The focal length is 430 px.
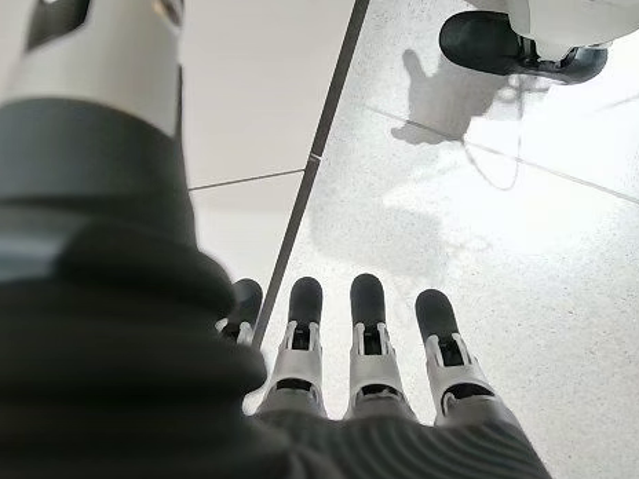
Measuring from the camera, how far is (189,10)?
12.06 inches

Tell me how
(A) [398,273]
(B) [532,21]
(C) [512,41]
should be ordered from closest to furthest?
(B) [532,21] → (C) [512,41] → (A) [398,273]

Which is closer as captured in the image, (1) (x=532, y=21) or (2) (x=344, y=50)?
(1) (x=532, y=21)

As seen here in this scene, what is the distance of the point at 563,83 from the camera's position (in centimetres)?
50.6

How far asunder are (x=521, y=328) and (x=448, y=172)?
0.231m

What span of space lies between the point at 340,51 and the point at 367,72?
5.3 centimetres

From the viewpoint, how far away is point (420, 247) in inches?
24.44

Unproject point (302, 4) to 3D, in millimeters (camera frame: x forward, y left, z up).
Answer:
(429, 17, 241)

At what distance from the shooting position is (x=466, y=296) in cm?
61.5

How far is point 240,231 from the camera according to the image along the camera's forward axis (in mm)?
518

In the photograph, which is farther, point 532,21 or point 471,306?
point 471,306

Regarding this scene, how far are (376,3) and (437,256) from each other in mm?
355

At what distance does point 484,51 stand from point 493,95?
0.060 meters

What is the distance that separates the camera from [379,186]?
620 millimetres

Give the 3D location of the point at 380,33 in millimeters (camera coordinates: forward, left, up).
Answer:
(564, -83, 277)

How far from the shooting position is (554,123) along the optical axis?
1.713 feet

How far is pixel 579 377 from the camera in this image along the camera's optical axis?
58.6 centimetres

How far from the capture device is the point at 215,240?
47.6 cm

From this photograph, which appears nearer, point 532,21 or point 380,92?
point 532,21

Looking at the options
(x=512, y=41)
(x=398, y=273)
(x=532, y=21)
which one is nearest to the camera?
(x=532, y=21)

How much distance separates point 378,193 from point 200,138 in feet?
1.021

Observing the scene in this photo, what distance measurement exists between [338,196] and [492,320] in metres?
0.276

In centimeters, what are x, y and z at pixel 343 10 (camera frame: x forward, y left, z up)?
(50.9, -3.0, 27.9)
